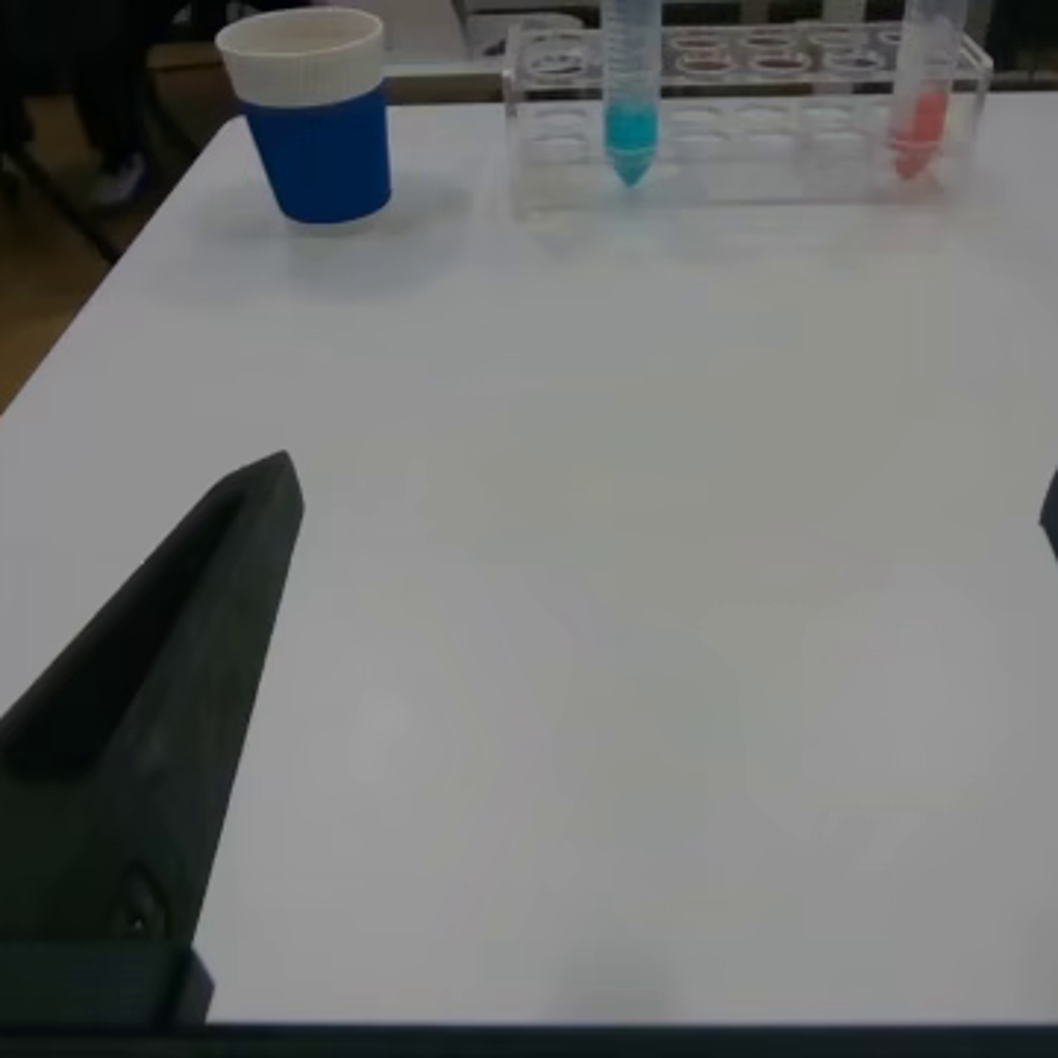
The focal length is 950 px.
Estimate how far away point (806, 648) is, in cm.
28.6
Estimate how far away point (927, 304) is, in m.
0.429
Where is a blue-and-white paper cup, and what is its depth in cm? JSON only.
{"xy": [304, 57], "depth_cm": 41.8}
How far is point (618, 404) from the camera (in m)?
0.378
